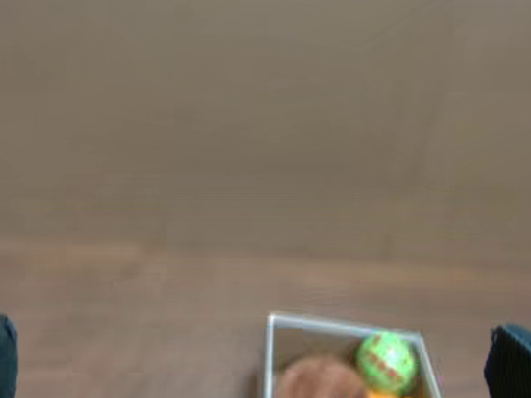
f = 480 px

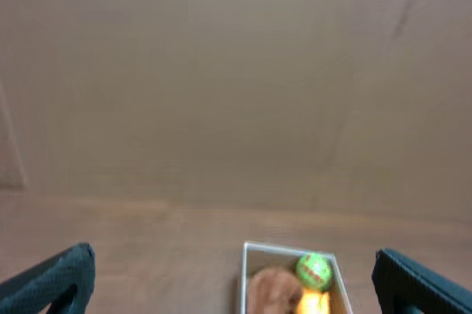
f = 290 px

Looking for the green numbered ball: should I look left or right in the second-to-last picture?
right
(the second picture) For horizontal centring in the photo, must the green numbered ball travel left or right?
left
